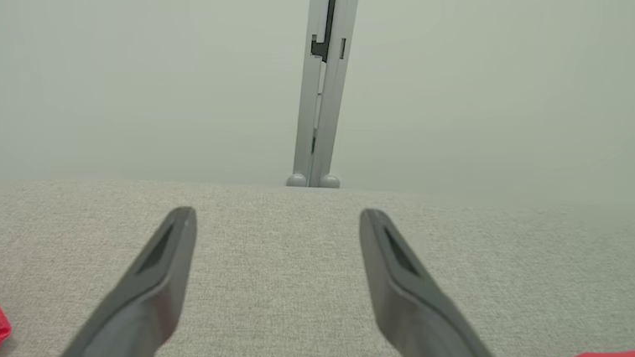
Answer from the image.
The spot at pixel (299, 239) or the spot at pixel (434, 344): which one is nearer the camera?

The spot at pixel (434, 344).

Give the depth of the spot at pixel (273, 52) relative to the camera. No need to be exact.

727 mm.

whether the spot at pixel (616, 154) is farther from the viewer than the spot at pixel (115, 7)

Yep.

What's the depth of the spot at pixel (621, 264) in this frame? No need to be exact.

408 mm.

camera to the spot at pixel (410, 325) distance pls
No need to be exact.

79 mm.

